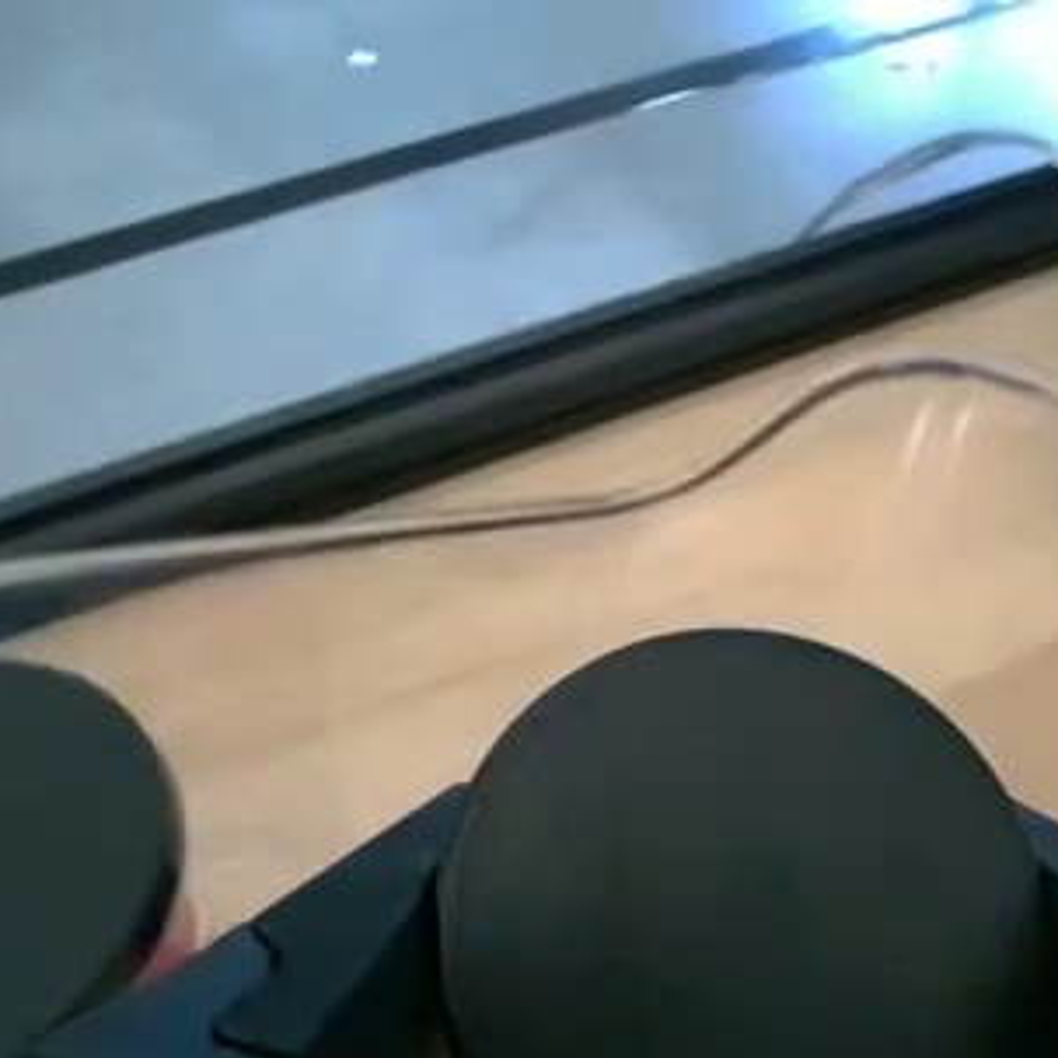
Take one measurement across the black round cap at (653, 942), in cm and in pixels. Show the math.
True size ~ 4.4 cm
Edge pixels: (441, 942), (1038, 942)
Size in pixels = 1038 - 441 = 597 px
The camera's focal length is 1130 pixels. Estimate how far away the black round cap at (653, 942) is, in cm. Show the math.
Distance from the camera = focal length * true size / size in pixels = 1130 * 4.4 / 597 = 8.3 cm
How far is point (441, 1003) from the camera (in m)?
0.083
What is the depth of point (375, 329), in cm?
147.2
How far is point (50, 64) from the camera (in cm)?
178.8
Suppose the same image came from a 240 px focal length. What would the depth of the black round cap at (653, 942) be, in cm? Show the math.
Distance from the camera = focal length * true size / size in pixels = 240 * 4.4 / 597 = 1.8 cm
